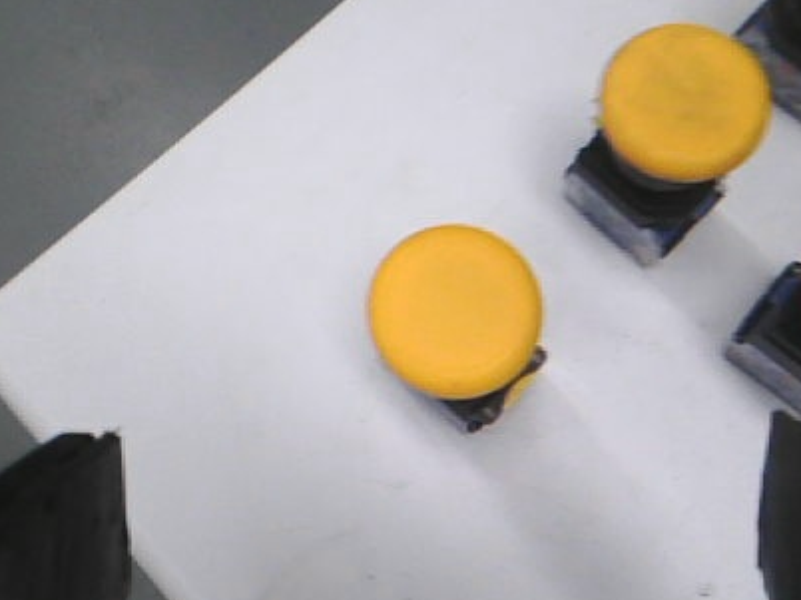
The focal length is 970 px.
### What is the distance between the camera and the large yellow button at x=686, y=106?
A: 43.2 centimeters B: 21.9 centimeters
B: 21.9 centimeters

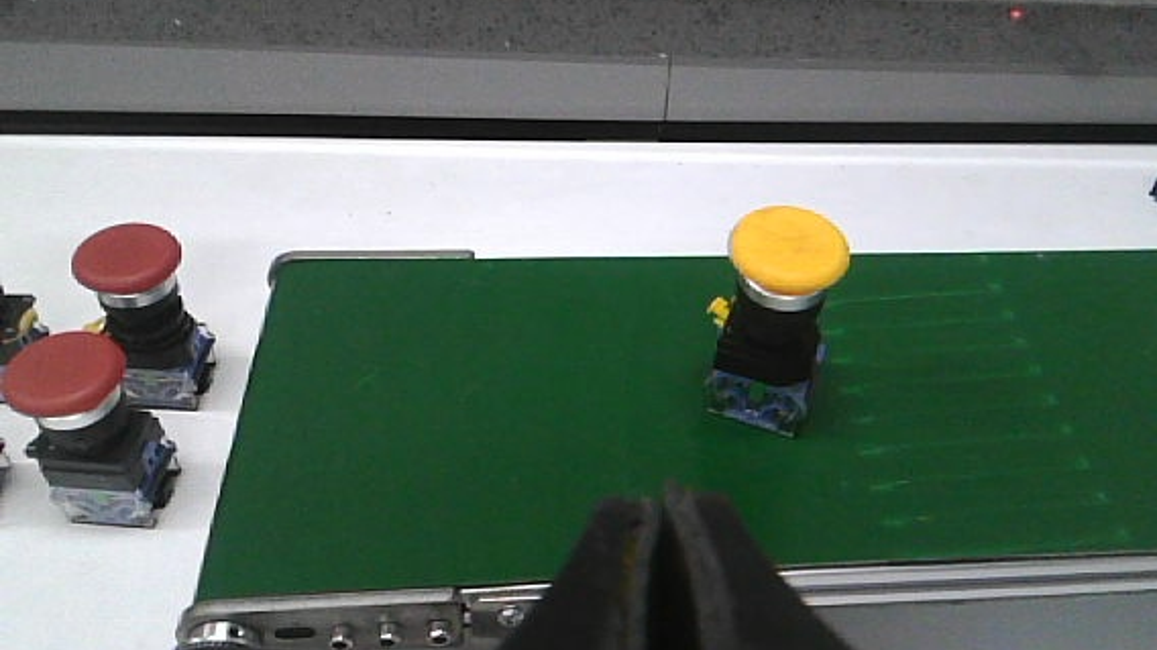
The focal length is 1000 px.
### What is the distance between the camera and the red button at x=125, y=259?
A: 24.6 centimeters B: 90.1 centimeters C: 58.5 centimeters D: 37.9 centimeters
D: 37.9 centimeters

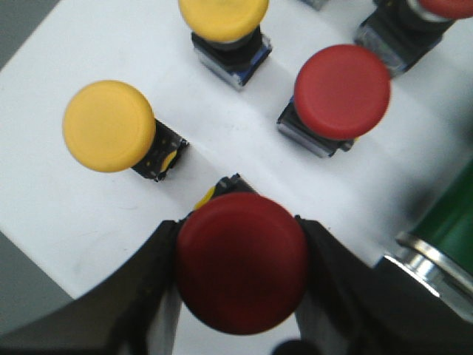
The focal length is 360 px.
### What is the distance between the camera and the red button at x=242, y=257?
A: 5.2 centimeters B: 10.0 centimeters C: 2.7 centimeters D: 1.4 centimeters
B: 10.0 centimeters

